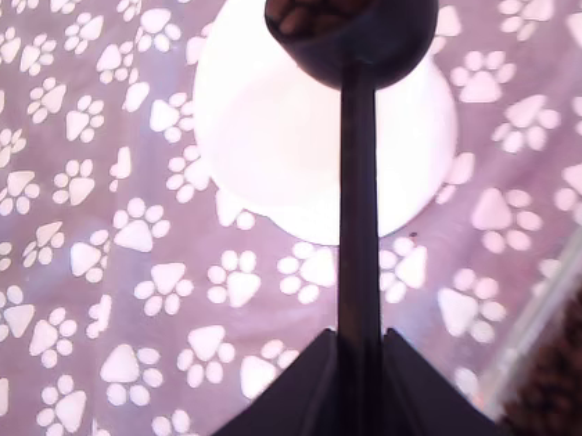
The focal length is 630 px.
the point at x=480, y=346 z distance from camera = 11.0 in
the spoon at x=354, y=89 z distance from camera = 6.3 in
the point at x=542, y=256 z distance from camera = 11.1 in
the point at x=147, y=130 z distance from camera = 15.8 in
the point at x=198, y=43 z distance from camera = 16.2 in
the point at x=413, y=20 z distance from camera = 6.3 in
